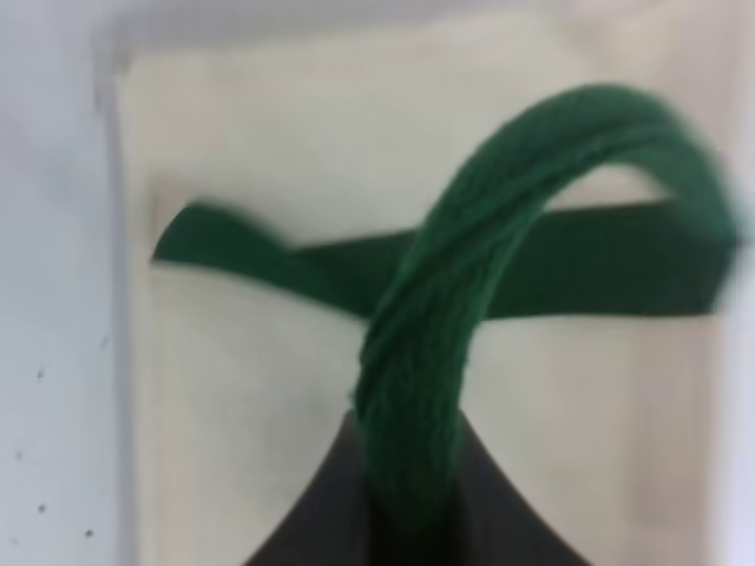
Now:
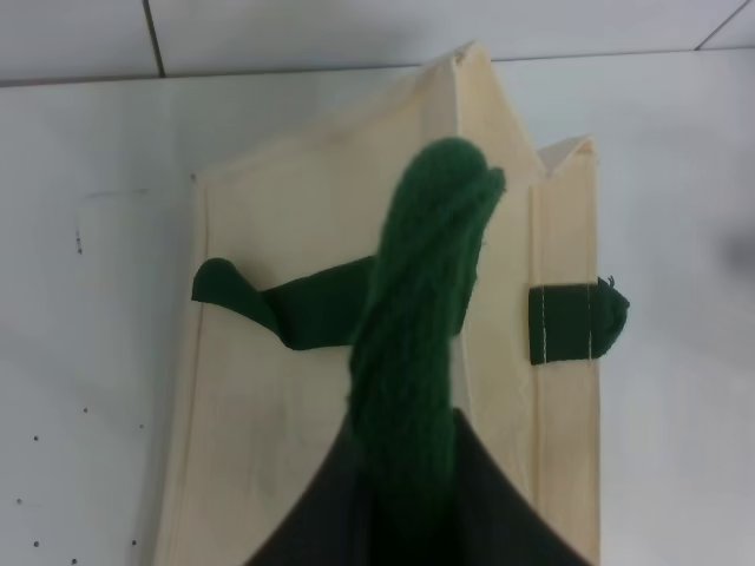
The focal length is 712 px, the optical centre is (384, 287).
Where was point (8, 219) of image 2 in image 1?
out of view
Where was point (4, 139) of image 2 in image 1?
out of view
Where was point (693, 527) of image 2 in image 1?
out of view
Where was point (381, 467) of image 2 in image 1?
on the gripper
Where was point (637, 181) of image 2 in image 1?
out of view
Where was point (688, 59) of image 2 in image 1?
out of view
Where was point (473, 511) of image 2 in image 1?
on the gripper
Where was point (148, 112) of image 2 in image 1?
out of view
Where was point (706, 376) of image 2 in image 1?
out of view
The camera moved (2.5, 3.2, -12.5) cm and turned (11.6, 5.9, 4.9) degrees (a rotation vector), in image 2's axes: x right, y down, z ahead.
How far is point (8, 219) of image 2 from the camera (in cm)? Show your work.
Match in image 1: out of view, so can't triangulate
Estimated depth: about 33.9 cm
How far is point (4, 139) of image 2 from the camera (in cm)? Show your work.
Match in image 1: out of view, so can't triangulate
Estimated depth: about 34.7 cm
